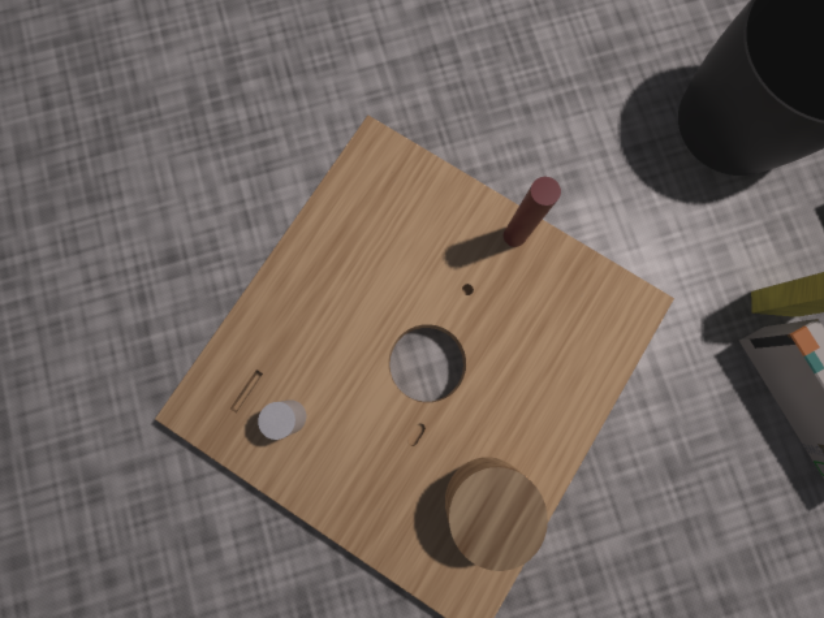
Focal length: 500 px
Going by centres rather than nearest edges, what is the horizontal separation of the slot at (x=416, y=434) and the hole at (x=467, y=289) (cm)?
8.6 centimetres
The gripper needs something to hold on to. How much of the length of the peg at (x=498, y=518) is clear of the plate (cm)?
3.2 centimetres
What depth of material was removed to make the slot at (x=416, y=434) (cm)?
0.4 centimetres
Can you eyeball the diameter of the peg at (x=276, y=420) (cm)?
1.8 centimetres
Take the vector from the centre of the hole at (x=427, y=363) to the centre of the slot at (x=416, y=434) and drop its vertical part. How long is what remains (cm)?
3.9 centimetres
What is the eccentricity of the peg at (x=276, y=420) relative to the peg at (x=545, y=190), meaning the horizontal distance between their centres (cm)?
16.4 centimetres
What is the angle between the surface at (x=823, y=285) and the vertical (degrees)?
0 deg
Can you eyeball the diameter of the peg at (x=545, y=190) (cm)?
1.3 centimetres
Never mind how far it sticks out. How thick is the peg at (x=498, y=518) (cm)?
4.7 centimetres
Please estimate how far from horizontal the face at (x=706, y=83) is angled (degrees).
85 deg
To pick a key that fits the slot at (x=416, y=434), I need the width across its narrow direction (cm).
0.5 centimetres
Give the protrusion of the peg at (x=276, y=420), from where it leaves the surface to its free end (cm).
2.6 centimetres
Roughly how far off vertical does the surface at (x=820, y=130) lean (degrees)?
0 deg
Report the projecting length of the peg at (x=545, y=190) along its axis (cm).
6.9 centimetres
